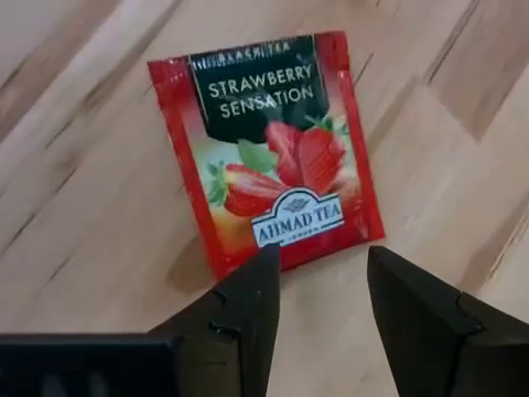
**How wide does the hand have to open to take the red tea sachet seen at <258, 105> in centimetres? Digits only.**
6.3

